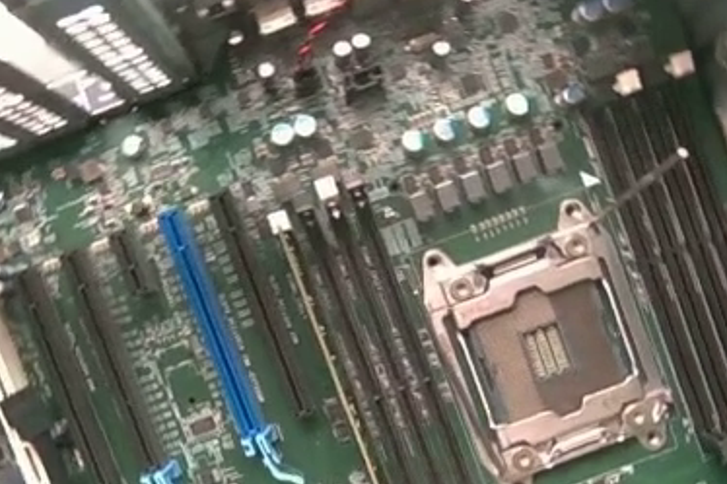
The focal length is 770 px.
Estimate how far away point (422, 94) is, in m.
0.29
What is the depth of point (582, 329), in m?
0.29
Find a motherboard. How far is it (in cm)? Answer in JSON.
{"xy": [416, 280], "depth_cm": 29.5}
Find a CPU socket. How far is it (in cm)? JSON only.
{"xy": [537, 325], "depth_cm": 29.3}
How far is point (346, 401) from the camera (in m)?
0.29
